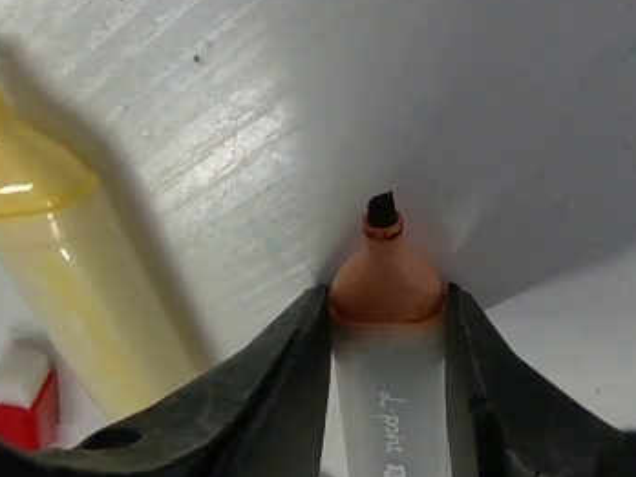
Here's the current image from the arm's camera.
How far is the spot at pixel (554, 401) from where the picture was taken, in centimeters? approximately 9 centimeters
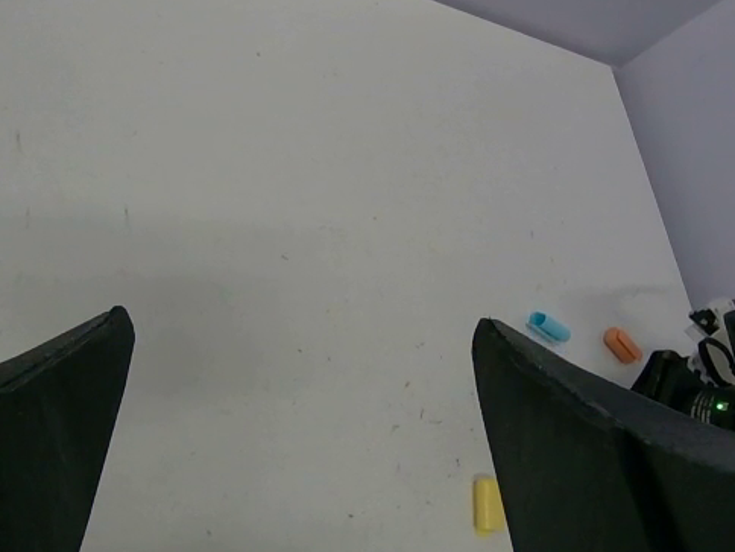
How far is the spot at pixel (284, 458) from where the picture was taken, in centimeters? approximately 43 centimeters
